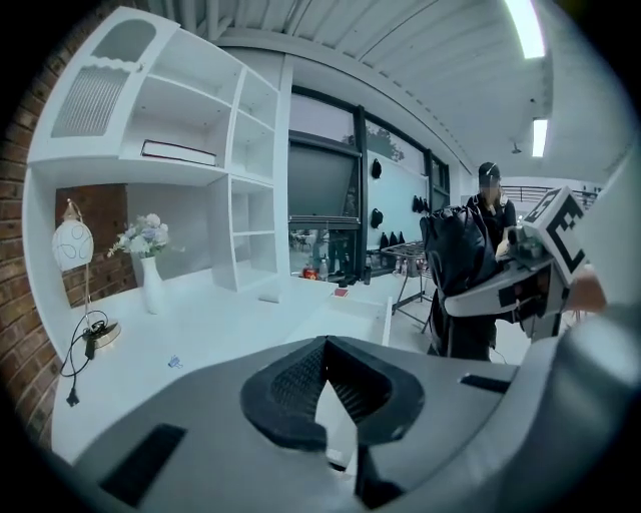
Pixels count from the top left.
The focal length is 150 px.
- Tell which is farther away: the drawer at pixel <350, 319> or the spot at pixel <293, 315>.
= drawer at pixel <350, 319>
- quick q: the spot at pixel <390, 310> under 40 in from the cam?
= yes
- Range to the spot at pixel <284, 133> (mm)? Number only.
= 881
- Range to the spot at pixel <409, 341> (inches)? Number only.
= 48
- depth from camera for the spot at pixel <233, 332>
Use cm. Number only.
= 34
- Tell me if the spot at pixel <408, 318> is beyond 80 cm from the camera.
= yes
